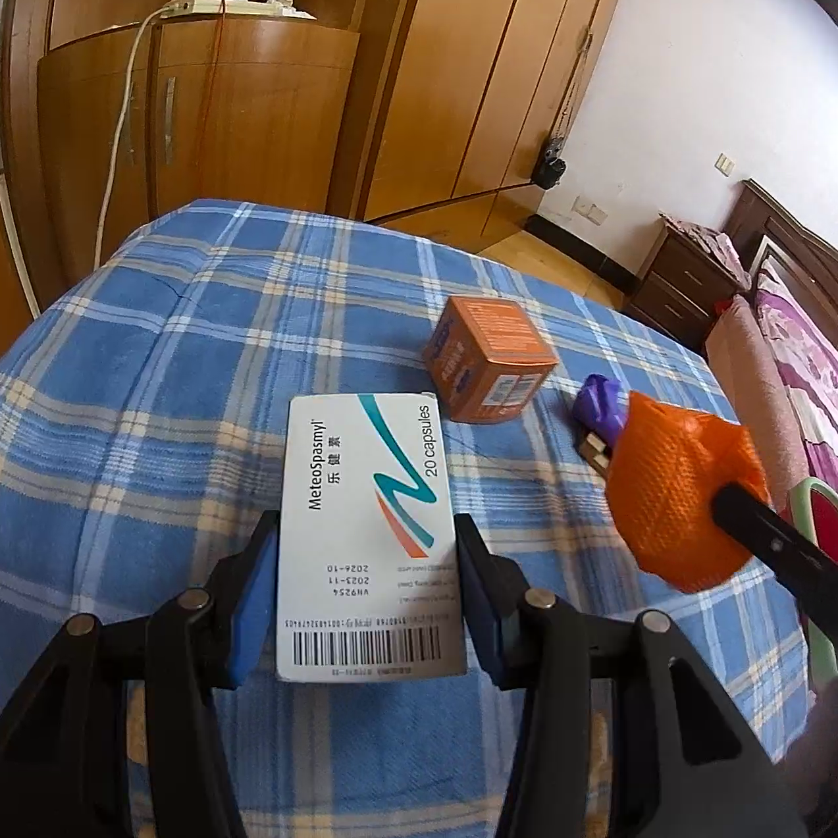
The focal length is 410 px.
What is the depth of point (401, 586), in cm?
9.8
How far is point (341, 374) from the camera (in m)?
0.202
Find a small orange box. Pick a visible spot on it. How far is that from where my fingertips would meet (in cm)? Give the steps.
Where the fingertips would meet: pixel (369, 523), depth ≈ 13.1 cm
Small orange box: pixel (487, 358), depth ≈ 16.7 cm
Forward = object depth − fingertip depth = 16.7 − 13.1 = 3.6 cm
Right of the fingertips ≈ 5.0 cm
Down from the fingertips ≈ -6.0 cm
Total distance = √(forward² + right² + down²) = √(3.6² + 5.0² + (-6.0)²) = 8.6 cm
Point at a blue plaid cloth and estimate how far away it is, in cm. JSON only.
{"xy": [118, 449], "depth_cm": 14.7}
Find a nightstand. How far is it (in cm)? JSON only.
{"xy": [684, 284], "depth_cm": 130.5}
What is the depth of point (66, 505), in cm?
12.5
